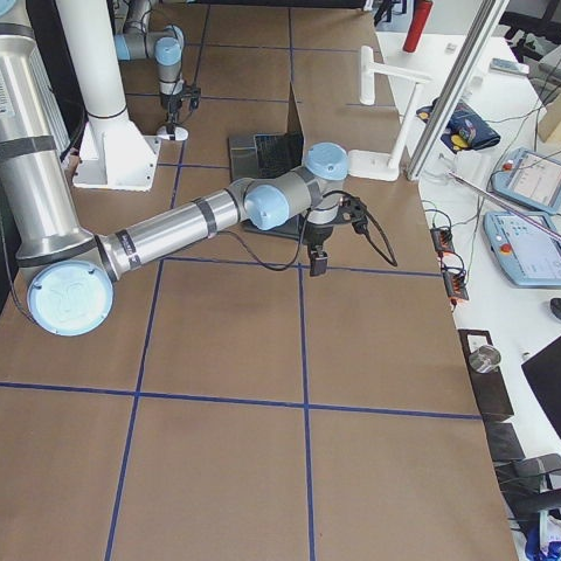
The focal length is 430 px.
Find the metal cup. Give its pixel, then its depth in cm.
(486, 358), 108.8 cm
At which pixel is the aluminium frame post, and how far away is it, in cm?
(479, 40), 105.5 cm
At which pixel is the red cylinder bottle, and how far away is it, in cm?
(420, 18), 200.6 cm
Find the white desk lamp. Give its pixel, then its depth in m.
(362, 165), 1.450 m
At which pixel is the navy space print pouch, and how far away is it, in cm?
(463, 131), 173.7 cm
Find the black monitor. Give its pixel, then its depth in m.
(560, 376), 0.904 m
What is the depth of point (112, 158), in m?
1.38
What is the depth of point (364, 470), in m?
0.93
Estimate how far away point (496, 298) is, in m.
1.30
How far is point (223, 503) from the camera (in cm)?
89.0
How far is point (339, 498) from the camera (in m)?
0.90
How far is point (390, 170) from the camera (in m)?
1.44
